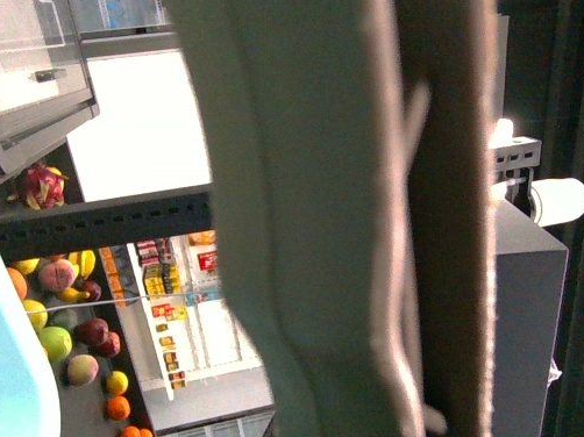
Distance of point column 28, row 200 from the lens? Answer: roughly 111.6 cm
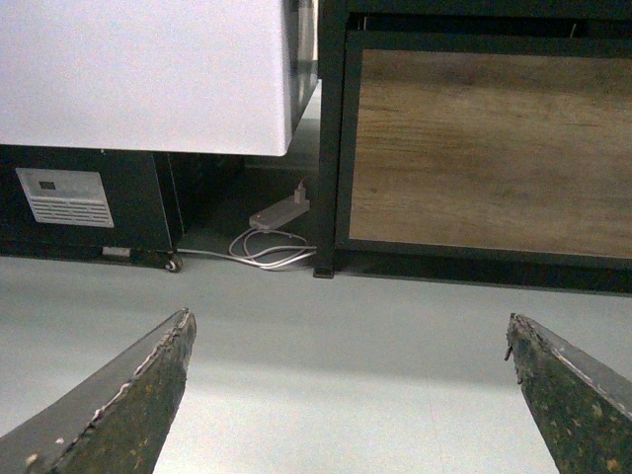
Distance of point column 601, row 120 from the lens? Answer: roughly 73.1 cm
